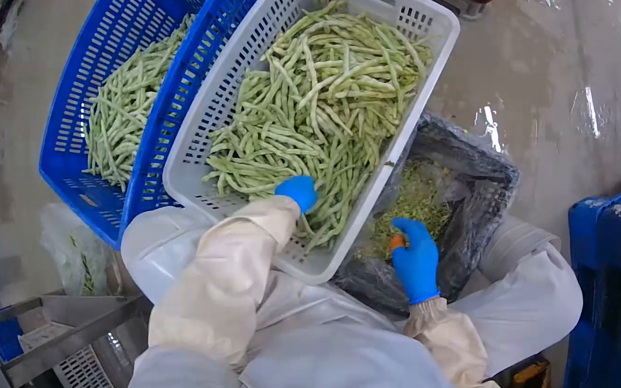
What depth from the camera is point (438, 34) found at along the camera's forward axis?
0.478m

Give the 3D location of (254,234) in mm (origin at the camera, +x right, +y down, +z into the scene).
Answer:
(-79, 55, 388)

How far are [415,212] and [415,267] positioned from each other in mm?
322

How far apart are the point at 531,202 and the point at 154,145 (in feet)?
3.057

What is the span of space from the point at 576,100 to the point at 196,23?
101.7 centimetres

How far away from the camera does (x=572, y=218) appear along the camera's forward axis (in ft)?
1.870

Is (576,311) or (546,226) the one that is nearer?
(576,311)

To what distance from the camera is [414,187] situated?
0.696 metres

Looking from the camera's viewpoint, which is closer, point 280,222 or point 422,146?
point 280,222

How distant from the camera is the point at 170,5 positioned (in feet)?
2.289

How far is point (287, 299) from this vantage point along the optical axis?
0.450m

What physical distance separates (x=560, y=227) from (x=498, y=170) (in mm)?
379

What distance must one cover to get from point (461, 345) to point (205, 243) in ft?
1.268

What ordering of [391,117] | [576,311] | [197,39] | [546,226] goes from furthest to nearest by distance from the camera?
1. [546,226]
2. [391,117]
3. [197,39]
4. [576,311]

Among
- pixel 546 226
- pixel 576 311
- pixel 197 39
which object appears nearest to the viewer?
pixel 576 311

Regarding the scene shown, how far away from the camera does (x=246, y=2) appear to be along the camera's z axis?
0.505m

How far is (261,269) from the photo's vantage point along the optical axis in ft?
1.274

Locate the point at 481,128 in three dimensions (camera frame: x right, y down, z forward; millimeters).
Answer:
(460, -178, 661)

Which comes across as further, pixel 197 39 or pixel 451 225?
pixel 451 225

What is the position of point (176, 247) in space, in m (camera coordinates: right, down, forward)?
(-0.205, 0.082, 0.395)

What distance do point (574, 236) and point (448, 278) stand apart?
465 millimetres

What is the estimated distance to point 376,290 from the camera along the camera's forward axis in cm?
57.7

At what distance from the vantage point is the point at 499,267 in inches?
17.03
